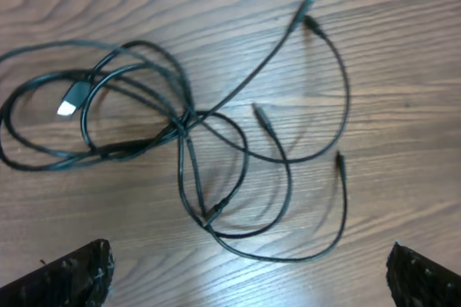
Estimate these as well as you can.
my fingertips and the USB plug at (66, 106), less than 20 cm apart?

No.

